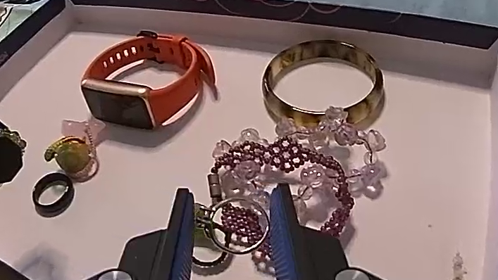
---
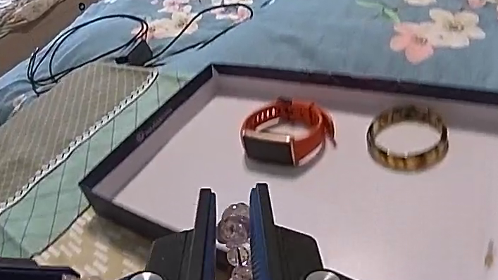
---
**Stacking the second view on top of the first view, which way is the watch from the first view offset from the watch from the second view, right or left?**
left

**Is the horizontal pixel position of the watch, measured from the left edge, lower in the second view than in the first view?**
no

